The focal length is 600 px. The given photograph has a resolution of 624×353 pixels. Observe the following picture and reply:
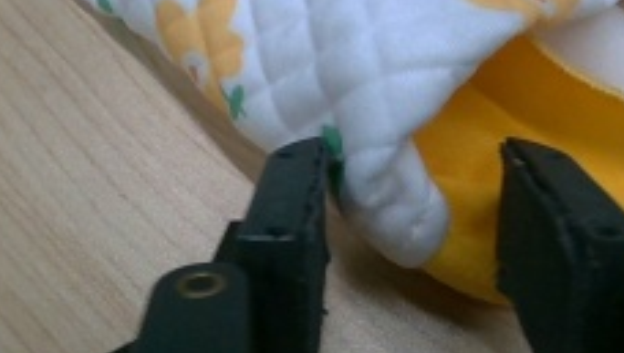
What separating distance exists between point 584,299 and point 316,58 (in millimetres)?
53

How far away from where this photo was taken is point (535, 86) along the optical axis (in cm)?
10.1

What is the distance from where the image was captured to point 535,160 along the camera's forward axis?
8.6cm

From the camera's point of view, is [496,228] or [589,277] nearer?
[589,277]

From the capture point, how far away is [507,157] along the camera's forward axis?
89 mm

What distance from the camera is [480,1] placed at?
3.42 inches

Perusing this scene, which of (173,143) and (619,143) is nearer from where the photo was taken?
(619,143)

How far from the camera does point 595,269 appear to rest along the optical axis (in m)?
0.066

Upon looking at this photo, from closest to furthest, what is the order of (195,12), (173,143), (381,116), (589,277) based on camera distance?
(589,277), (381,116), (195,12), (173,143)

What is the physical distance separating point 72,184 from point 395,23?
3.09 inches

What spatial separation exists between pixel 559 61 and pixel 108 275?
0.092 m

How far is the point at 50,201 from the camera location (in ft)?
0.418

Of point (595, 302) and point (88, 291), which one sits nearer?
point (595, 302)

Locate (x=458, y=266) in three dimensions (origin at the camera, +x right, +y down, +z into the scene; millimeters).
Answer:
(23, 14, 92)

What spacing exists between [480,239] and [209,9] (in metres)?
0.063

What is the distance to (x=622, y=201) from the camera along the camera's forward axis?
9.4cm

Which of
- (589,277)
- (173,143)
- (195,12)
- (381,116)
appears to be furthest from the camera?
(173,143)

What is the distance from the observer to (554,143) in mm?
105

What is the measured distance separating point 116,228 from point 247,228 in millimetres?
60

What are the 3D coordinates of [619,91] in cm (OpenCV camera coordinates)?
(5.1, -1.4, 9.3)

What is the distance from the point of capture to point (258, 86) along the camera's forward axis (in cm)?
10.1

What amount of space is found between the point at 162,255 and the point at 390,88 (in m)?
0.060

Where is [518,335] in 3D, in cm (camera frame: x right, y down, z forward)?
(3.9, 3.0, 10.9)
